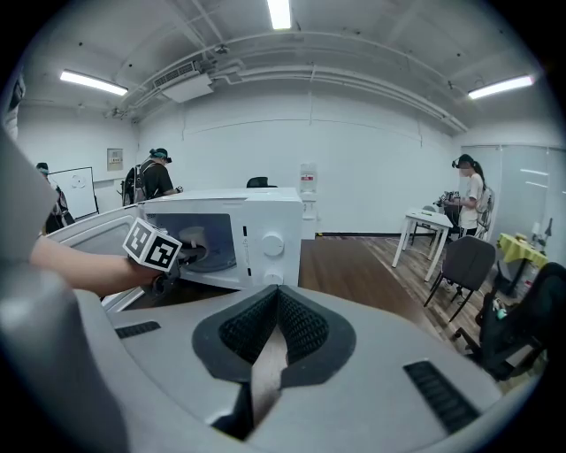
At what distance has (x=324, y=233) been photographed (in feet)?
8.377

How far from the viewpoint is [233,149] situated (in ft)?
7.345

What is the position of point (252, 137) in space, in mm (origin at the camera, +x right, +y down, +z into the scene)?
(-506, -1546, 2155)

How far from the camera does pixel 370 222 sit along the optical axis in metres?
2.411

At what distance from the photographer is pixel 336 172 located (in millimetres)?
2204

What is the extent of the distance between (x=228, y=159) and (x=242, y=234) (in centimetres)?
254.0

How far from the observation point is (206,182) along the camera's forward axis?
8.078ft

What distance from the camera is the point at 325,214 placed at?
2449 millimetres

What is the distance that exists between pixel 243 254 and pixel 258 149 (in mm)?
2393

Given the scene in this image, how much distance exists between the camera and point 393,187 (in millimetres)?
2141

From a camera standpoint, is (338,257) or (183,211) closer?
(183,211)

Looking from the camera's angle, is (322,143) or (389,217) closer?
(322,143)

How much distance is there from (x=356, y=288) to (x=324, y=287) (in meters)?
0.098

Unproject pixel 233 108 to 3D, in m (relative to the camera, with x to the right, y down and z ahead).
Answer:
(-0.900, -2.179, 2.001)

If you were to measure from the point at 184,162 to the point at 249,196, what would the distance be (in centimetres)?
315.7

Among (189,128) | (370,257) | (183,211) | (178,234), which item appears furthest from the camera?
(189,128)

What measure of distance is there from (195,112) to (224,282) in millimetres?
3421

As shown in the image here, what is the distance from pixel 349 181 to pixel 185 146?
11.152ft

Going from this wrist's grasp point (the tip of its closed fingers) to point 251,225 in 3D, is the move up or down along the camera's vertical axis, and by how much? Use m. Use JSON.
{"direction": "up", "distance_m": 0.049}

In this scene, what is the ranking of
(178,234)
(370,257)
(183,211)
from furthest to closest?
(370,257) → (178,234) → (183,211)

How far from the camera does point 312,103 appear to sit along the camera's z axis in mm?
1882

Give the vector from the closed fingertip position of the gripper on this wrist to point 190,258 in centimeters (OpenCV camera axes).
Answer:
(-20.9, 3.3, 17.4)

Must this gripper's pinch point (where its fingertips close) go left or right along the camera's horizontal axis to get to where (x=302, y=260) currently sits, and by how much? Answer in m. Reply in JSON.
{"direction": "right", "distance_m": 0.088}

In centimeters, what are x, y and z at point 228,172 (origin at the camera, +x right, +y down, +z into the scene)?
(-99.0, -97.3, 237.2)

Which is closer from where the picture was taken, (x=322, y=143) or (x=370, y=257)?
(x=370, y=257)

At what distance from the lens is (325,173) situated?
7.311 ft

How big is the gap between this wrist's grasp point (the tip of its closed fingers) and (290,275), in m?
0.152
